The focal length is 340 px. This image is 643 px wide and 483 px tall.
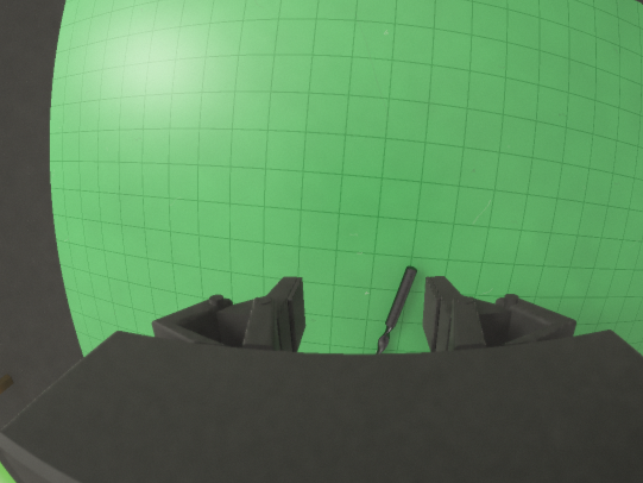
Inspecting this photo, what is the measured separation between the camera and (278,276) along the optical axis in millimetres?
186

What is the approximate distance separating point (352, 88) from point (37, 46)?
144.3 cm

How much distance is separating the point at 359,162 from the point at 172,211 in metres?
0.110

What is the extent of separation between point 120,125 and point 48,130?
1.171m

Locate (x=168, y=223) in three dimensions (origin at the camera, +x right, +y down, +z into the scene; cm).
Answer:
(-9.1, -1.0, 18.7)

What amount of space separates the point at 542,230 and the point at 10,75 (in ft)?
5.658

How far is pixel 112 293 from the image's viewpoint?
0.210 m

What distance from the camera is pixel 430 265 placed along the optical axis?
17.2 centimetres

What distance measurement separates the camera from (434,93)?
14.7cm

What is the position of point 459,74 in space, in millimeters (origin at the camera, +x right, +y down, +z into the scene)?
(67, -82, 142)

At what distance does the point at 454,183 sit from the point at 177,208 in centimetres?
15.2

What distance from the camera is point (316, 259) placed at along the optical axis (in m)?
0.180

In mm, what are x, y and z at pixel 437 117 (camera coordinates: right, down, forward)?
(56, -60, 150)

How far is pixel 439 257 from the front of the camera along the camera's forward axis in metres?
0.170

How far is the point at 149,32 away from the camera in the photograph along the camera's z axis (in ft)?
0.510

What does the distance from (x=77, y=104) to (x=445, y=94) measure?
0.228 m

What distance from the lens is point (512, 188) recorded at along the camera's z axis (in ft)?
0.505

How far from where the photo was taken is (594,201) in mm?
148
